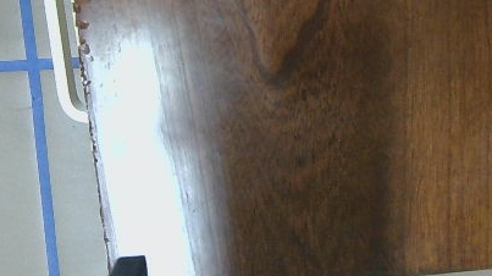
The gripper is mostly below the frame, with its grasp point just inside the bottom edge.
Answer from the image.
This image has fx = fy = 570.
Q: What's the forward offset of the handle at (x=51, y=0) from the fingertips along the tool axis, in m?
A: Approx. 0.197 metres.
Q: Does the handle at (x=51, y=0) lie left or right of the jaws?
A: Confirmed: left.
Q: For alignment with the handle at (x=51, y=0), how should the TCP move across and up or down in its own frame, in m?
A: It's 0.150 metres left and 0.074 metres up.
